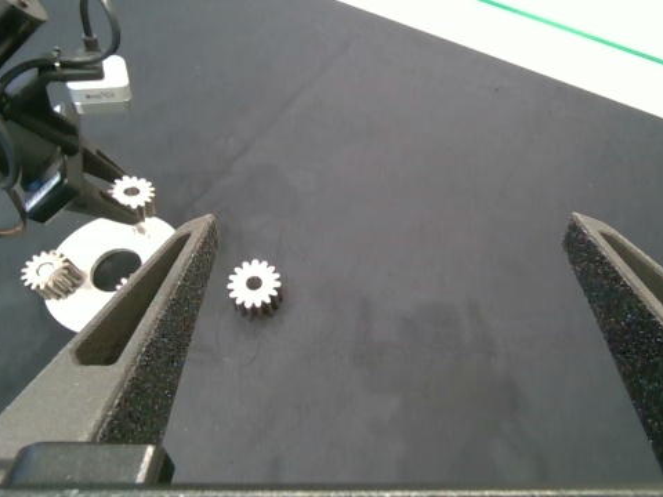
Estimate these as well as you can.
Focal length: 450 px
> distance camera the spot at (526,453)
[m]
0.386 m
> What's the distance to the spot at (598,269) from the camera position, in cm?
10.5 cm
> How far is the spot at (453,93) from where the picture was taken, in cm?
62.4 cm
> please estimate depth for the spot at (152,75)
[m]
0.633 m
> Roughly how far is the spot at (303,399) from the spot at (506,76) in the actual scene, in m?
0.537 m
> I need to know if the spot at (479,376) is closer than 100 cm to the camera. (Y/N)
Y
